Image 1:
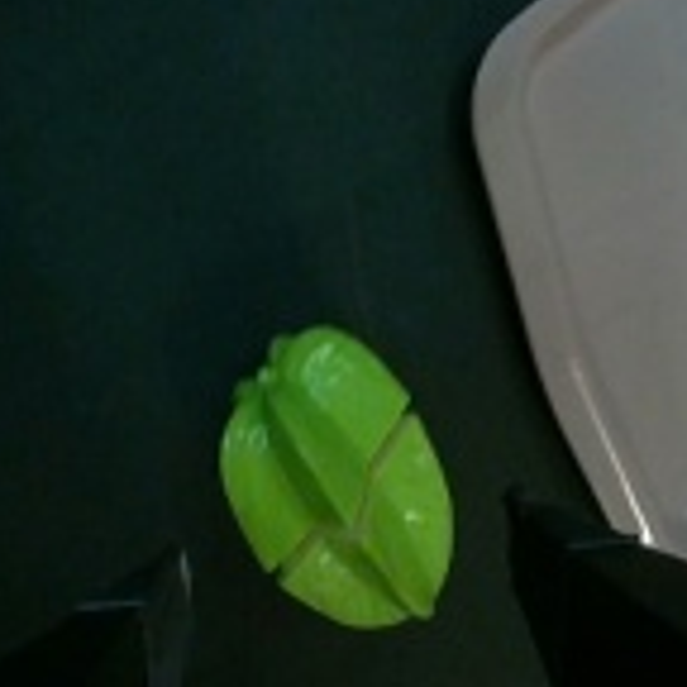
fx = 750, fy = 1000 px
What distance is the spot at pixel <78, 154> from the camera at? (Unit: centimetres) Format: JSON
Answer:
{"answer_cm": 21.6}
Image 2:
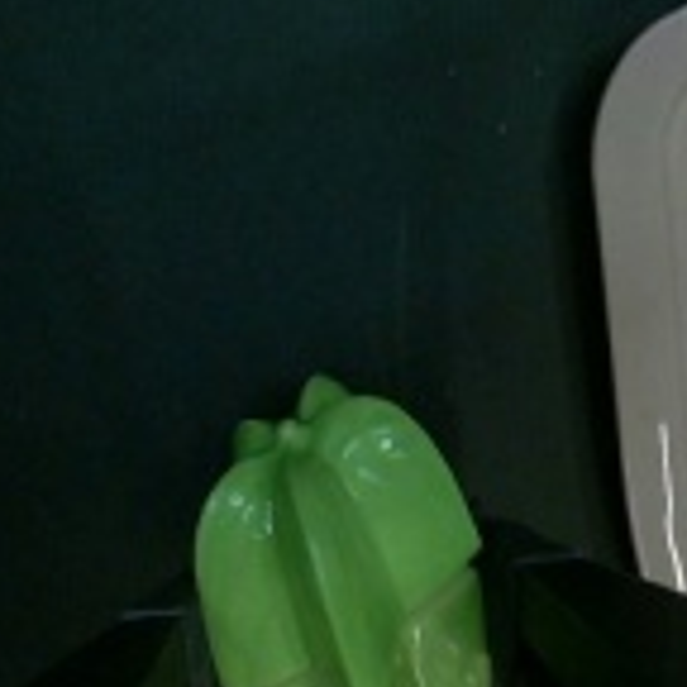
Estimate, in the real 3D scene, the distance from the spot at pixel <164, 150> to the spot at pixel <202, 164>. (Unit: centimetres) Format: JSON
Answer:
{"answer_cm": 0.8}
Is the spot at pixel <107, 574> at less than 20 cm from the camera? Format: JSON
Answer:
{"answer": true}
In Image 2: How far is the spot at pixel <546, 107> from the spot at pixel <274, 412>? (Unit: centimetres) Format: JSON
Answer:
{"answer_cm": 7.3}
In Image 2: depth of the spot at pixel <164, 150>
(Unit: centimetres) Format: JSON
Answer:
{"answer_cm": 15.3}
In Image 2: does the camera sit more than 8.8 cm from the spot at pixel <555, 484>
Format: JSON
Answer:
{"answer": true}
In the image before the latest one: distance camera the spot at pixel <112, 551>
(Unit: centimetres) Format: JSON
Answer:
{"answer_cm": 23.0}
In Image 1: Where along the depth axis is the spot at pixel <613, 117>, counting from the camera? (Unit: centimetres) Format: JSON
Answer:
{"answer_cm": 23.5}
